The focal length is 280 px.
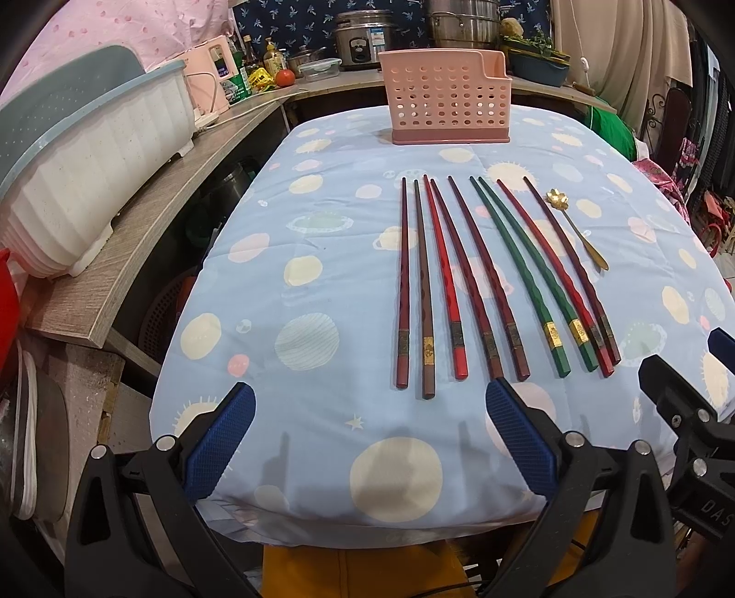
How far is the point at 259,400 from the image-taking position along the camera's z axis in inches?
6.93

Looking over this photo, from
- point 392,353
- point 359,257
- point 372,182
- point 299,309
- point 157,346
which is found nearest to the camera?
point 392,353

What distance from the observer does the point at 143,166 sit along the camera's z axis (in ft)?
0.927

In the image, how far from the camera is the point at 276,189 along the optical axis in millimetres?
345

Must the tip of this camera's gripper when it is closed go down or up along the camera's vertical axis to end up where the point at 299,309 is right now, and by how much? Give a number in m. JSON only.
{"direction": "up", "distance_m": 0.026}

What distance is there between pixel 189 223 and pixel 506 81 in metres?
0.749

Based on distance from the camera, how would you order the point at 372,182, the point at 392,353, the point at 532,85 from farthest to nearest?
the point at 532,85
the point at 372,182
the point at 392,353

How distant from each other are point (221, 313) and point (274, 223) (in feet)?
0.394

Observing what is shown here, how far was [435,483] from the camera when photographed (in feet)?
0.427

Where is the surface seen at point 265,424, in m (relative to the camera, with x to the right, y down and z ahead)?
(-0.068, 0.083, 0.165)

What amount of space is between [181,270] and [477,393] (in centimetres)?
73.6

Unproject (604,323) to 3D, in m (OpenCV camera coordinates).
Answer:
(0.181, 0.019, 0.160)

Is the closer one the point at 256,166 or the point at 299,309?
the point at 299,309

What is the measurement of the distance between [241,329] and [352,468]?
0.140m

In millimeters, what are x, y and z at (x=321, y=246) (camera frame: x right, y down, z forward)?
(-43, -49, 259)

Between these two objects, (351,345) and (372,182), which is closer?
(351,345)

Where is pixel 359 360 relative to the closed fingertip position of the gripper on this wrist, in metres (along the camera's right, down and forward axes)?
(-0.006, 0.007, 0.054)

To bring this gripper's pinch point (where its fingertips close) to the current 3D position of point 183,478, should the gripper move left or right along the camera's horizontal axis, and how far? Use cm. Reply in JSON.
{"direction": "left", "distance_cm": 5.1}

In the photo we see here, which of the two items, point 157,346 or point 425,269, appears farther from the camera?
point 157,346

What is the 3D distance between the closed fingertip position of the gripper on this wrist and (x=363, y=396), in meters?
0.047

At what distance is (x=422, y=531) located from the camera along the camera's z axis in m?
0.116

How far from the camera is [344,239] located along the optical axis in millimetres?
259

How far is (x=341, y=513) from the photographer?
0.417 ft

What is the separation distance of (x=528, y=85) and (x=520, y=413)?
0.960m

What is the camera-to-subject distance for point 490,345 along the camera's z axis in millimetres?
172

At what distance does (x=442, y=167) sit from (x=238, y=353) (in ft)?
0.998

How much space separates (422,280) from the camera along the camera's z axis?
21.3 cm
